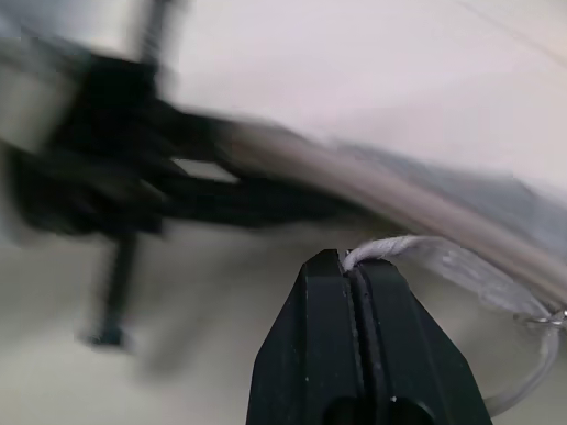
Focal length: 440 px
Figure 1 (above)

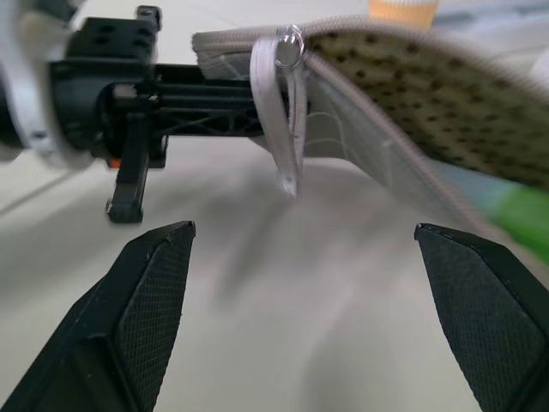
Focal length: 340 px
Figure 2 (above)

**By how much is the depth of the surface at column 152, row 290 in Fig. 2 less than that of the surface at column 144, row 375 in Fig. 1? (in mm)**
69

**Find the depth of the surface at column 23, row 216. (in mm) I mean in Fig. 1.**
121

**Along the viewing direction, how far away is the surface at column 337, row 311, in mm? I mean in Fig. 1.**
67

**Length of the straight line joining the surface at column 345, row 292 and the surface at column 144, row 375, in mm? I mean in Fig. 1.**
95

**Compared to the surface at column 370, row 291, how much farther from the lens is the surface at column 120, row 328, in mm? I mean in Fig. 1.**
54

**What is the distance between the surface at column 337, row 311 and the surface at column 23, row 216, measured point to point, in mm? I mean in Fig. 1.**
98

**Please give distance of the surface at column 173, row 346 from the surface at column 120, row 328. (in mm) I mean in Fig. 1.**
22

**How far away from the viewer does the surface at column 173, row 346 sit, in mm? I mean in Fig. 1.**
142

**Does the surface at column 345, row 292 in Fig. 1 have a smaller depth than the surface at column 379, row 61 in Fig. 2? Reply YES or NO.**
YES

